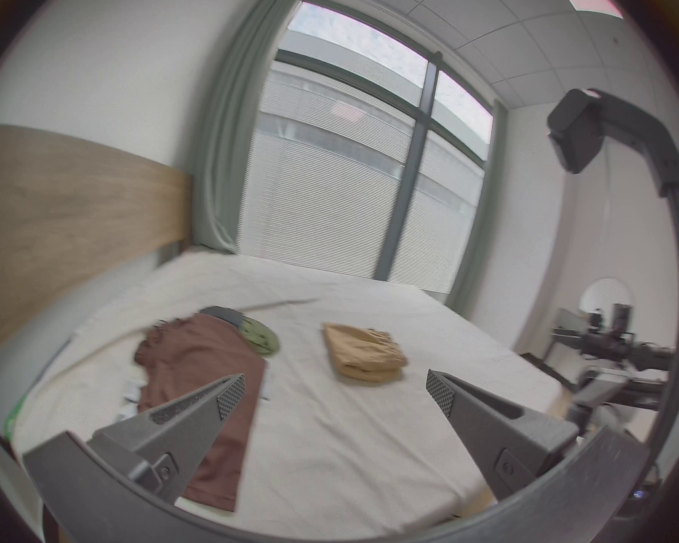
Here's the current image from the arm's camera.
distance from camera to the point at (259, 325):
54.7cm.
camera depth of the point at (265, 132):
117.5cm.
farther from camera (the point at (335, 123) vs the point at (417, 170)):
The point at (417, 170).
range to the point at (288, 152):
127.6cm.
the point at (183, 280) camera range:
68.0cm.
measured depth of the point at (416, 340):
78.3cm.
